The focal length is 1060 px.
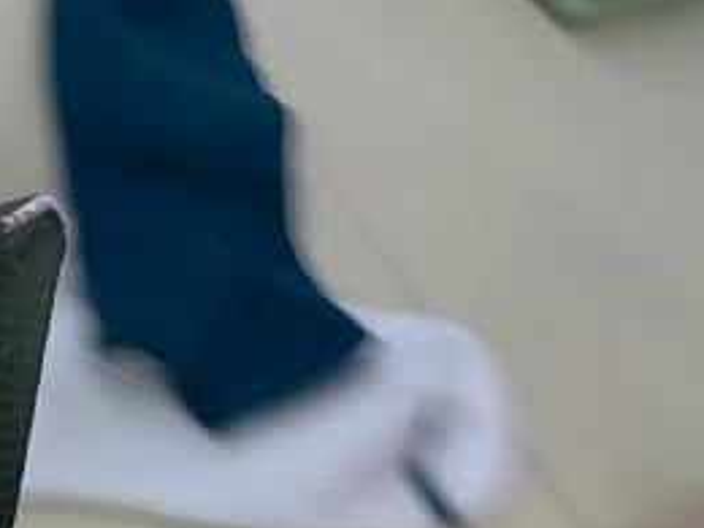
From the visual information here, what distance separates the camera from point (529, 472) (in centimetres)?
36.0

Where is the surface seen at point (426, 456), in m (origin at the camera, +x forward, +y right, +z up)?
(0.332, 0.022, -0.058)

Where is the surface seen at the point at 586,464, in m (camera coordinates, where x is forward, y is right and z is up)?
(0.372, 0.079, -0.067)

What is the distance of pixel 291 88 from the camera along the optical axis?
393 mm

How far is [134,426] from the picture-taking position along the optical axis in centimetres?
29.2

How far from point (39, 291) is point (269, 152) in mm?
250

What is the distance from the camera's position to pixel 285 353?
31.7 centimetres

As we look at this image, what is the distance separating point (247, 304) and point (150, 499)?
0.198ft

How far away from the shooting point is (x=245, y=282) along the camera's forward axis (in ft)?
1.04

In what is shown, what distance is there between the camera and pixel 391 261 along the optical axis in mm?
376

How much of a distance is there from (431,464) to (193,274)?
0.09 m

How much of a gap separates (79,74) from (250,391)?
116mm

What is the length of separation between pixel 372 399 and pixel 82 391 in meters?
0.09

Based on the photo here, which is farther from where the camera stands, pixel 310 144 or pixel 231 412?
pixel 310 144

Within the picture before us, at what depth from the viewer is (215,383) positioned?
30.1 cm

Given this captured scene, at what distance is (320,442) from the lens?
318mm

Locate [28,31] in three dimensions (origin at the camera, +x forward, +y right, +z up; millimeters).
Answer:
(349, -109, 78)

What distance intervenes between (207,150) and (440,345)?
0.327 ft

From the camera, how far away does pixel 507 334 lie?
38.5 centimetres
